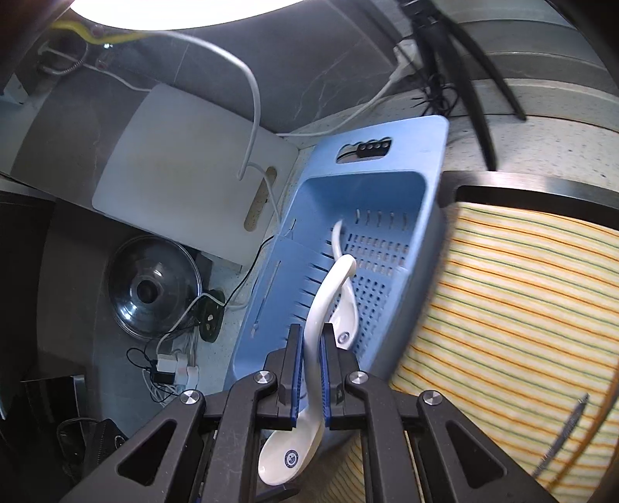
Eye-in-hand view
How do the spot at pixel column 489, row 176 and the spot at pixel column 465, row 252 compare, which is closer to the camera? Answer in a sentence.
In the comparison between the spot at pixel column 489, row 176 and the spot at pixel column 465, row 252, the closer to the camera is the spot at pixel column 465, row 252.
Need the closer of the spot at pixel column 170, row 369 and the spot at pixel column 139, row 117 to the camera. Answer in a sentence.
Of the spot at pixel column 170, row 369 and the spot at pixel column 139, row 117, the shallower in depth is the spot at pixel column 139, row 117.
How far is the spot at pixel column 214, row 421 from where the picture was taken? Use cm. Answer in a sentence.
The spot at pixel column 214, row 421 lies at roughly 6.5cm from the camera.
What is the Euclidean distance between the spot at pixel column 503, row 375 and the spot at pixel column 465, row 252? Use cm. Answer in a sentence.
In the real scene, the spot at pixel column 503, row 375 and the spot at pixel column 465, row 252 are separated by 10.0cm, point to point.
